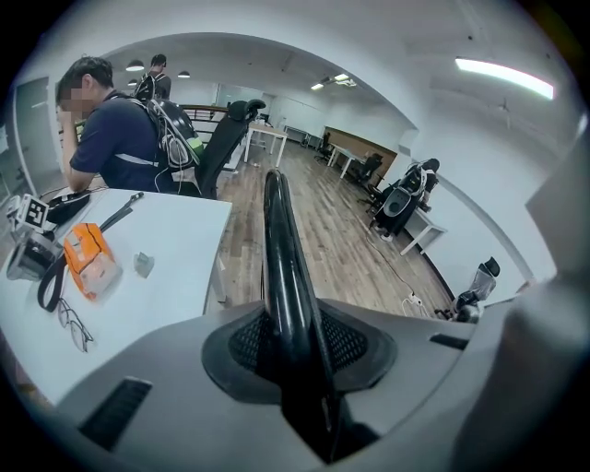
From where this photo was taken, how far away is the surface at (x=246, y=253), in m? Leave out the unit.
Answer:
1.20
Is the office chair at pixel (x=227, y=142) nearer than 0.3 m to the camera or not?
Answer:
no
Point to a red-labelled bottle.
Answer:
not in frame
